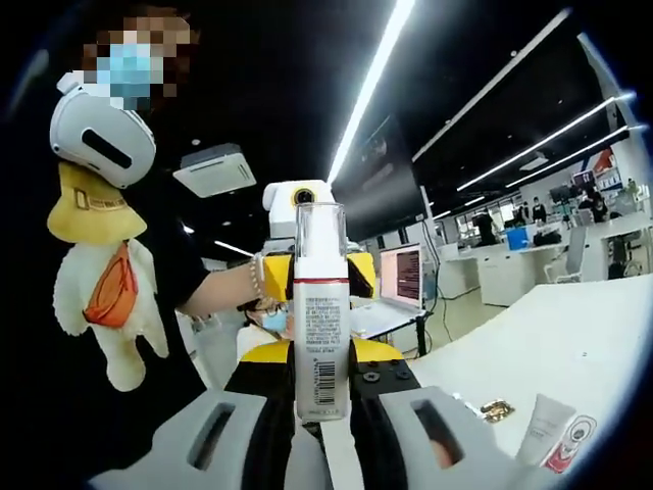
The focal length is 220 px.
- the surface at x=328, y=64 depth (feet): 5.1
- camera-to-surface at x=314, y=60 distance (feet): 4.9
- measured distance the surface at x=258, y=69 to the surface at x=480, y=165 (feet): 15.7
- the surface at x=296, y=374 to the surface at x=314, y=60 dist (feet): 7.6
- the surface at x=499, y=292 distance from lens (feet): 6.8
